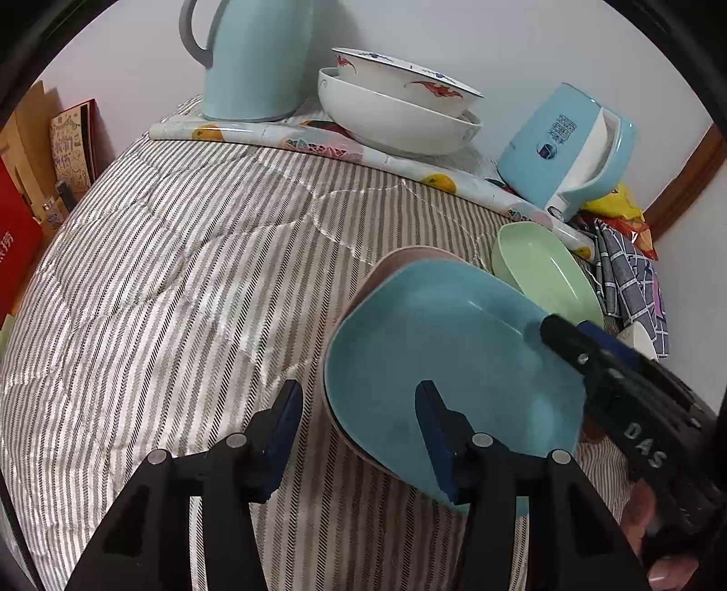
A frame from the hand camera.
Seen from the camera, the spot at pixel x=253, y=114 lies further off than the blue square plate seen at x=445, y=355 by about 8 cm.
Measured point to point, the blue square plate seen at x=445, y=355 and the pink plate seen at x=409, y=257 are 6 cm apart.
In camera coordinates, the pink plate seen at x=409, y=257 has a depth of 17 cm.
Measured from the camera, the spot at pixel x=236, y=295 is 16 cm away.
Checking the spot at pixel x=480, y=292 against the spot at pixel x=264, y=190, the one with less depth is the spot at pixel x=480, y=292.
